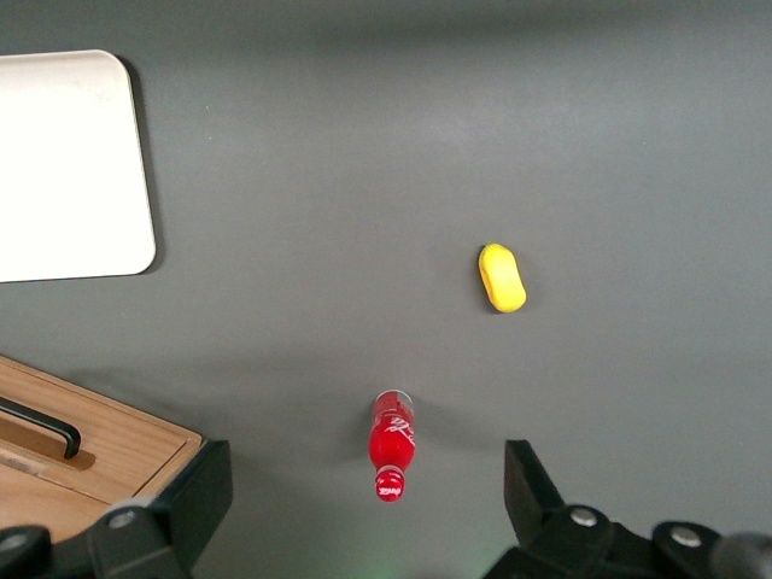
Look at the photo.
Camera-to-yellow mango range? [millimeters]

549

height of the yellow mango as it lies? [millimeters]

49

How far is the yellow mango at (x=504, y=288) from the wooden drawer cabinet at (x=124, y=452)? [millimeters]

488

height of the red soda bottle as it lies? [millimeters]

177

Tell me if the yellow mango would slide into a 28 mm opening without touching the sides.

No.

